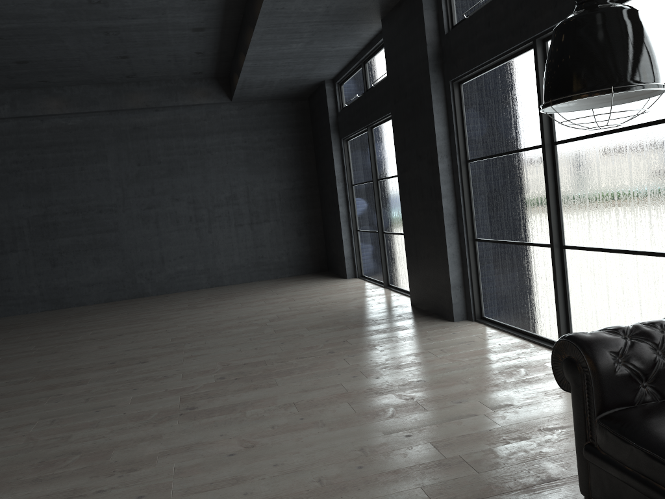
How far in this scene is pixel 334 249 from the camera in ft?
39.0

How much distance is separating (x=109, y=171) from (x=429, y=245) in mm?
7485

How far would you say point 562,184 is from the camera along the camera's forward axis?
477 centimetres

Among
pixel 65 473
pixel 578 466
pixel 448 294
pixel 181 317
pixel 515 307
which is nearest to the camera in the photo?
pixel 578 466

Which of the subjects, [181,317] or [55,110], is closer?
[181,317]

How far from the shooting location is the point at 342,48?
8.78m

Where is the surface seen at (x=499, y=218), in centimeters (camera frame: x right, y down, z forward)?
(169, -25, 583)

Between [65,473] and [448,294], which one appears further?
[448,294]

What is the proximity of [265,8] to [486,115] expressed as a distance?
9.32ft

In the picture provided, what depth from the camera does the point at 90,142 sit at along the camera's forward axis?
11.5 metres

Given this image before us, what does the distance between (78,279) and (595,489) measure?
10989 millimetres

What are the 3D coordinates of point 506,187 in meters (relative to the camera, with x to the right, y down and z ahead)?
(1.70, -0.55, 5.62)

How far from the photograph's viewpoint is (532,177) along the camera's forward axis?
5185mm

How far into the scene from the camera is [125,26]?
8.23 m

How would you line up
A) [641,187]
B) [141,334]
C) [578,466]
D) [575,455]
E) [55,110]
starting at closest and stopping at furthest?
[578,466], [575,455], [641,187], [141,334], [55,110]

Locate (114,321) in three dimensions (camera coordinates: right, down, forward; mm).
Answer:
(-3497, 1256, 9242)

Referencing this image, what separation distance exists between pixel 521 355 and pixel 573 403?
8.05 feet

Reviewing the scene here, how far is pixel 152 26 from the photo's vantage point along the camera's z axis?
8386 millimetres

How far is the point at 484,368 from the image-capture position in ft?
15.7

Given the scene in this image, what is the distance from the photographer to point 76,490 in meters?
3.39

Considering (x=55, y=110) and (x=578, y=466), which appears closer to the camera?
(x=578, y=466)

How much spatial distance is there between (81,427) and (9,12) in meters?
5.57

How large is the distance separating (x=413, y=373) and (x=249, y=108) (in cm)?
871
